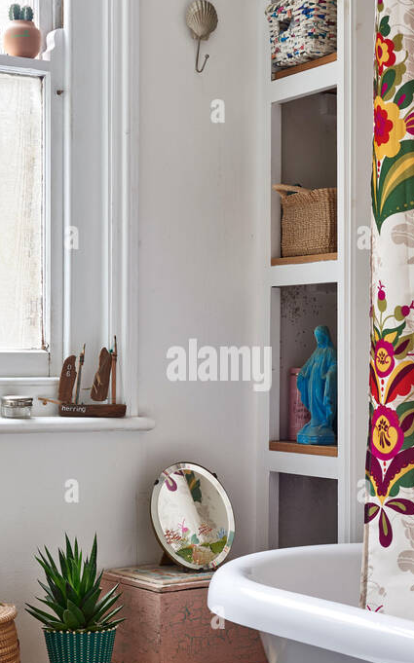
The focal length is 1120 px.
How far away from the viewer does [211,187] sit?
2703 mm

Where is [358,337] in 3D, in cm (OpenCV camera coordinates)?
(33, 1, 244)

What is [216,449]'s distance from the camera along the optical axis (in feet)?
8.75

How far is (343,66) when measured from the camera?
2485 millimetres

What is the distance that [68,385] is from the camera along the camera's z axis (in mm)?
2489

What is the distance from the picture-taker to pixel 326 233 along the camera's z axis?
2.55m

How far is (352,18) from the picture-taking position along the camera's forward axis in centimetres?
246

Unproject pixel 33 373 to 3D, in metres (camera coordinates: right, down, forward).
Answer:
(-0.39, 0.09, 2.52)

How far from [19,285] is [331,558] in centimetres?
92

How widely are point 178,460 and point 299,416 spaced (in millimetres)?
309

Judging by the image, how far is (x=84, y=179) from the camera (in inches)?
102

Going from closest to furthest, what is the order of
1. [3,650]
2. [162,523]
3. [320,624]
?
[320,624] < [3,650] < [162,523]

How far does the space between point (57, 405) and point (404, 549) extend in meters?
0.97

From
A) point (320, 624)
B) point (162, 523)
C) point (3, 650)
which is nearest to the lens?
point (320, 624)

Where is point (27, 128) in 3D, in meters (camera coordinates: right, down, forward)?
(-0.40, -0.45, 2.55)

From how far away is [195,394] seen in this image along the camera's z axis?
2651 mm

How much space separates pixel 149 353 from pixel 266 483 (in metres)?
0.44

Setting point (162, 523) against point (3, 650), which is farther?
point (162, 523)

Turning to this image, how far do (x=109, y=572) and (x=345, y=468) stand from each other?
560mm

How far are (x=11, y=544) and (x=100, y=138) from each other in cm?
94

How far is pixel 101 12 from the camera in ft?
8.55

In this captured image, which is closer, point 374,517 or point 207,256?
point 374,517

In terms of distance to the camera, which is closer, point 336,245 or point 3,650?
point 3,650
